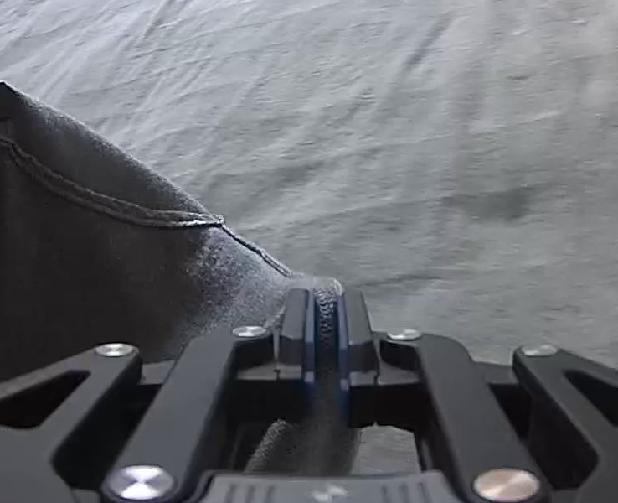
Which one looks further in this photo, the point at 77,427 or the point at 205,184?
the point at 205,184

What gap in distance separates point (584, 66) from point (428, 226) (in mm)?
187

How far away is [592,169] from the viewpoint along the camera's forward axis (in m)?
0.355

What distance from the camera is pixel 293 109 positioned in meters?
0.488

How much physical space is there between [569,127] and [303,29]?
11.59 inches

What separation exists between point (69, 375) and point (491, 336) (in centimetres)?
25.2

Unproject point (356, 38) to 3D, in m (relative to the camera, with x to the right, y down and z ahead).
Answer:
(0.042, -0.190, 0.535)

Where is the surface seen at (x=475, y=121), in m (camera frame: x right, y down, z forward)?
(0.115, -0.088, 0.413)

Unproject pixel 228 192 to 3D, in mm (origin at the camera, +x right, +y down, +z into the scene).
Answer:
(-57, -41, 438)

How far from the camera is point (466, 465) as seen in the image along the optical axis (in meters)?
0.063

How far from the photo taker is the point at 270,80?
52.8 centimetres

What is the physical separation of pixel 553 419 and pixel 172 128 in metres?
0.484

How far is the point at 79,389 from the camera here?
0.079 m

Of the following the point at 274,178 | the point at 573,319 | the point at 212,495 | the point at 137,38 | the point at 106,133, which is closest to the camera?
the point at 212,495

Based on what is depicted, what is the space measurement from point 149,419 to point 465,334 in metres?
0.254

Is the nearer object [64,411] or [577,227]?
[64,411]

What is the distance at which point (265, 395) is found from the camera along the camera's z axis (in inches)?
3.87

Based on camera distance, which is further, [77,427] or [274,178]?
[274,178]

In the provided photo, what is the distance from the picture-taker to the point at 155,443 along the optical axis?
68 mm

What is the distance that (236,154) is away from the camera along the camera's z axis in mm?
468

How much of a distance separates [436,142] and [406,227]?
0.078m

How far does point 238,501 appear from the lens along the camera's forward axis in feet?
0.194

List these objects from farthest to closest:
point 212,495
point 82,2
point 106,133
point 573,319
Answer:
1. point 82,2
2. point 106,133
3. point 573,319
4. point 212,495
